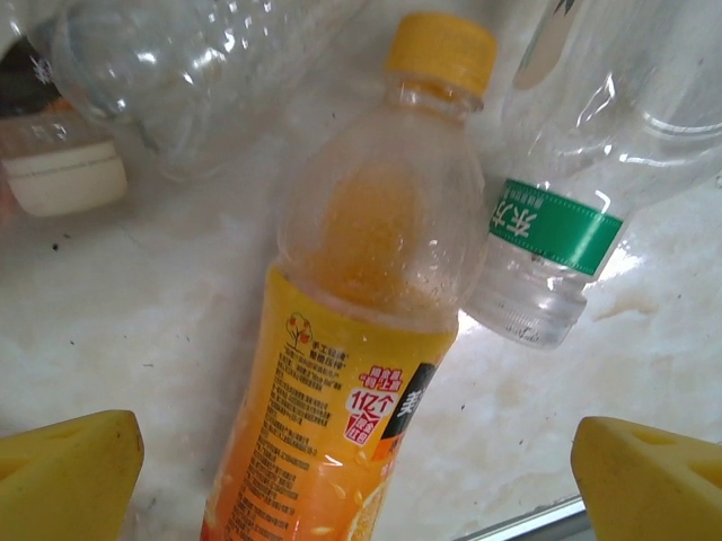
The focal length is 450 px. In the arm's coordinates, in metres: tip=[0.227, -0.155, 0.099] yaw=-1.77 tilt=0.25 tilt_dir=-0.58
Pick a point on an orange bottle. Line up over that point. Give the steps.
Orange bottle: pixel (361, 339)
Spot straight below the gripper: (347, 379)
Gap right in the image: about 0.004 m
Gap up in the image: about 0.012 m
Image right, in the arm's axes = (cos(yaw), sin(yaw)) = (cos(-1.77), sin(-1.77)) = (-0.198, -0.980)
Image up, in the arm's axes = (-sin(yaw), cos(yaw)) = (0.980, -0.198)
Move = gap right * image right + gap up * image up = 0.004 * (-0.198, -0.980) + 0.012 * (0.980, -0.198) = (0.011, -0.006) m
Goal = tip + move = (0.227, -0.155) + (0.011, -0.006) = (0.238, -0.161) m
Distance to move = sqrt(0.011^2 + (-0.006)^2) = 0.013 m
Lined up already (within 0.02 m)? 0.013 < 0.02, so yes
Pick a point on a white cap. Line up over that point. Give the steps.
White cap: pixel (62, 175)
Spot straight below the gripper: (347, 379)
Gap right in the image: about -0.083 m
Gap up in the image: about 0.055 m
Image right, in the arm's axes = (cos(yaw), sin(yaw)) = (cos(-1.77), sin(-1.77)) = (-0.198, -0.980)
Image up, in the arm's axes = (-sin(yaw), cos(yaw)) = (0.980, -0.198)
Move = gap right * image right + gap up * image up = -0.083 * (-0.198, -0.980) + 0.055 * (0.980, -0.198) = (0.070, 0.070) m
Goal = tip + move = (0.227, -0.155) + (0.070, 0.070) = (0.297, -0.085) m
Distance to move = sqrt(0.070^2 + 0.070^2) = 0.099 m
Lined up already (within 0.02 m)? 0.099 >= 0.02, so no
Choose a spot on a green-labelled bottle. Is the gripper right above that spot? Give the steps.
Green-labelled bottle: pixel (565, 225)
Spot straight below the gripper: (347, 379)
Gap right in the image: about 0.066 m
Gap up in the image: about 0.040 m
Image right, in the arm's axes = (cos(yaw), sin(yaw)) = (cos(-1.77), sin(-1.77)) = (-0.198, -0.980)
Image up, in the arm's axes = (-sin(yaw), cos(yaw)) = (0.980, -0.198)
Move = gap right * image right + gap up * image up = 0.066 * (-0.198, -0.980) + 0.040 * (0.980, -0.198) = (0.026, -0.073) m
Goal = tip + move = (0.227, -0.155) + (0.026, -0.073) = (0.253, -0.228) m
Distance to move = sqrt(0.026^2 + (-0.073)^2) = 0.077 m
Lined up (within 0.02 m)? 0.077 >= 0.02, so no
